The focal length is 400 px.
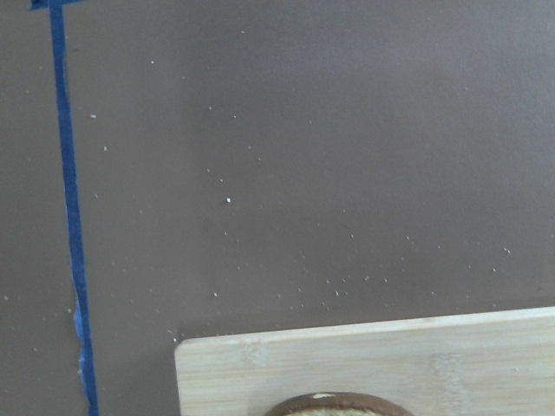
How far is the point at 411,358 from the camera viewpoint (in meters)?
0.238

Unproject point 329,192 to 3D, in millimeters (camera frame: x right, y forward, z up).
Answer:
(33, 258, 9)

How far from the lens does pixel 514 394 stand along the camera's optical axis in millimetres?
233

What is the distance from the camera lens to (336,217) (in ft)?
0.847

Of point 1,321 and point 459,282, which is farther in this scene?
point 1,321

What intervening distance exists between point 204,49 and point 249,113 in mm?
53

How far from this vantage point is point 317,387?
244 millimetres

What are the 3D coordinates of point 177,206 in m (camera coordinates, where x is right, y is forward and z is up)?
(-0.068, 0.270, 0.000)

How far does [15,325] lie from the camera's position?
0.282 metres

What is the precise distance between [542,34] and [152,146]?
25.7cm

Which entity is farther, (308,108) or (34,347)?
(34,347)

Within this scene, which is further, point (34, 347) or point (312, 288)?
point (34, 347)

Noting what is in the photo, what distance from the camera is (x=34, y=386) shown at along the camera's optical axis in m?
0.281

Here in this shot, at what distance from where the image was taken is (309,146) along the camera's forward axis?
260 mm

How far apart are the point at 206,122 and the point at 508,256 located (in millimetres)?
209

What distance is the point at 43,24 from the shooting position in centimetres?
28.0

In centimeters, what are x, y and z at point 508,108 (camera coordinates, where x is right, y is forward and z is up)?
(14.2, 24.6, 6.0)

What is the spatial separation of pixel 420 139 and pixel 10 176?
281mm

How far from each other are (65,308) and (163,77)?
17.3 centimetres

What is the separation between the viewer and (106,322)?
27.5 centimetres

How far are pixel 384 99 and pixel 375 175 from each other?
4.9cm
